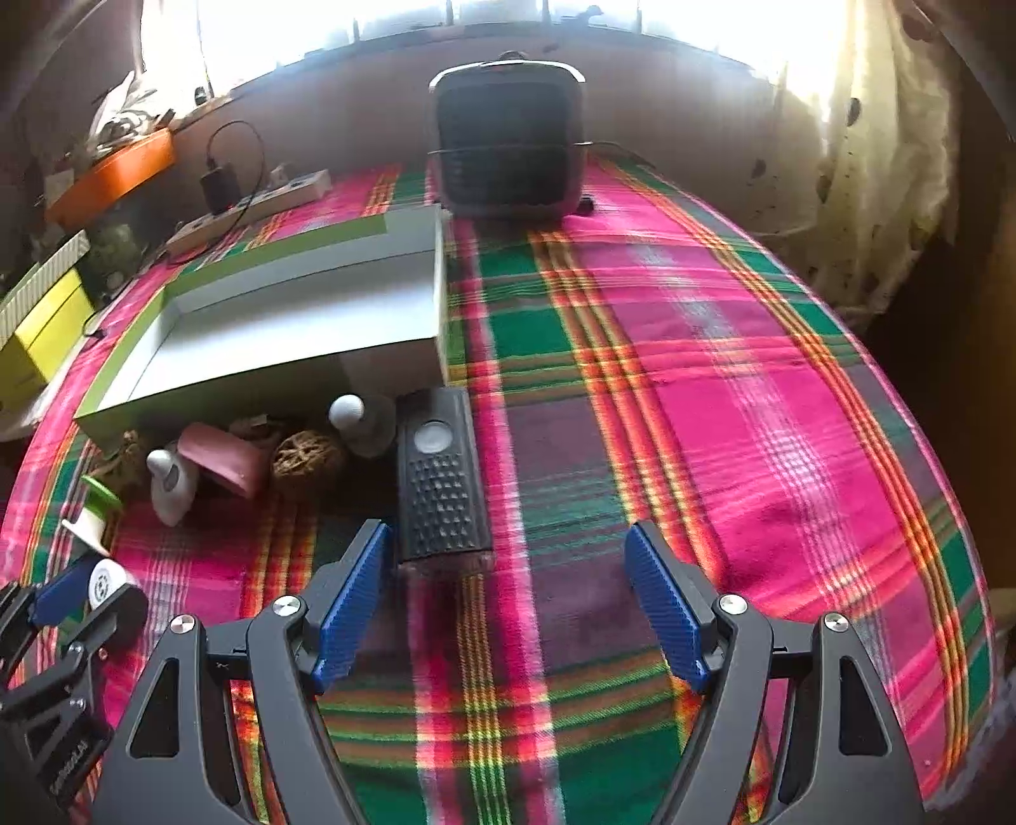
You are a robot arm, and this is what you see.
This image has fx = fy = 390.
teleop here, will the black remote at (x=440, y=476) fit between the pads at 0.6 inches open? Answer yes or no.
no
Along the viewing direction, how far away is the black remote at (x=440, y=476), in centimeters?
11.7 centimeters
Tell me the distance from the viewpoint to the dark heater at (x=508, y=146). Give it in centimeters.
22.7 centimeters
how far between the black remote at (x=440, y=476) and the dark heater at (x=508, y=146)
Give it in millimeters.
241 millimeters
